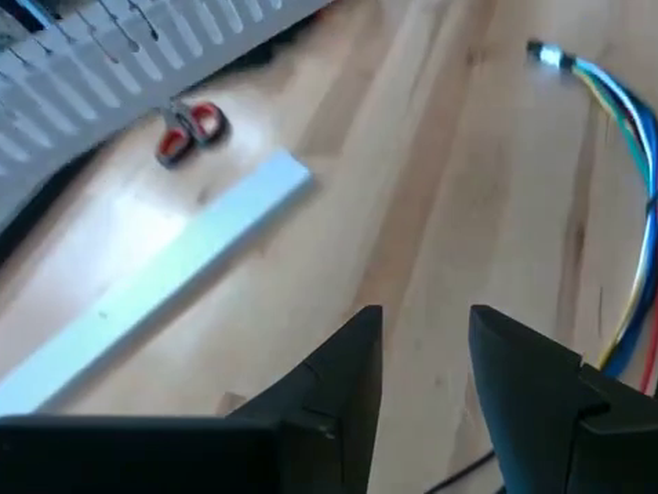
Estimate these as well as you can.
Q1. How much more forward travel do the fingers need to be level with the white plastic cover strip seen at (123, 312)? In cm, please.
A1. 17.5 centimetres

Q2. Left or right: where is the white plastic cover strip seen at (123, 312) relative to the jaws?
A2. Left

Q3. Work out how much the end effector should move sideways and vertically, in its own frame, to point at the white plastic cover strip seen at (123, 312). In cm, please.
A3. Left by 18.9 centimetres, down by 8.9 centimetres

